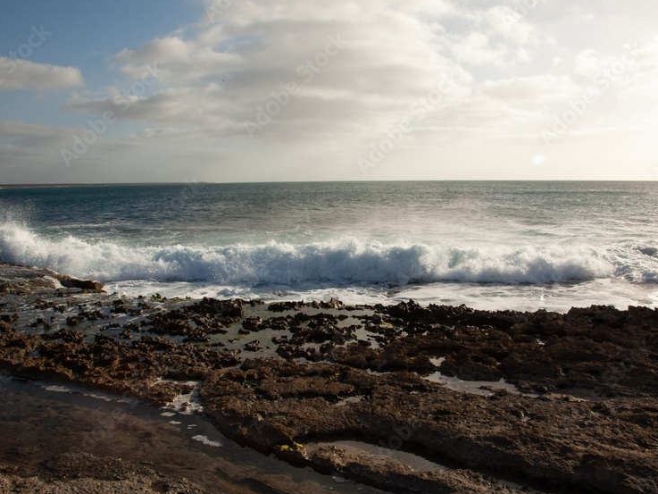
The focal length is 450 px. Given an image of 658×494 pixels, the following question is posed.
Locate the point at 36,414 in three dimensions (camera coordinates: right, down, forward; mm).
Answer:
(-3501, 2007, 5426)

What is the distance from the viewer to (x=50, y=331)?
8886 mm

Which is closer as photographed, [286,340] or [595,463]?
[595,463]

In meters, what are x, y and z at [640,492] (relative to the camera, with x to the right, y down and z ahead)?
(2.75, 2.17, 3.75)

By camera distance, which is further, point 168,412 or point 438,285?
point 438,285

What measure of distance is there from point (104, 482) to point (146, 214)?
115 feet

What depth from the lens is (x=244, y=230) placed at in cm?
2521

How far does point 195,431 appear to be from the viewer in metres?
4.99

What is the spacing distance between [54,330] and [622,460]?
956 cm

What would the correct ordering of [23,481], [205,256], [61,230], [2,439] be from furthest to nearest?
[61,230] → [205,256] → [2,439] → [23,481]

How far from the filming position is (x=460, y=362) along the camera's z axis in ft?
22.4

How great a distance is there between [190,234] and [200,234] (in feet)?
1.75

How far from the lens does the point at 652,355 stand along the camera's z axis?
7004mm

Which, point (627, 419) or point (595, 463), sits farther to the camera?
point (627, 419)

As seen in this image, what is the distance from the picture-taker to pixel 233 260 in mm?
15780

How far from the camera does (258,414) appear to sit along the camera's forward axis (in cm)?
517

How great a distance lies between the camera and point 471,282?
528 inches

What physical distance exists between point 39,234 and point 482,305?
24743mm

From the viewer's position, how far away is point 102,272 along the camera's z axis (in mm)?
16267

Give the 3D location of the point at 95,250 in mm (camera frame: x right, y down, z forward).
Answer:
(-9162, 165, 17956)

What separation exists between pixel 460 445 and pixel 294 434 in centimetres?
175

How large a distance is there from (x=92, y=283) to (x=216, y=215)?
21116 millimetres

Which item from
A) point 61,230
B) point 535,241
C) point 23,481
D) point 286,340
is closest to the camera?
point 23,481
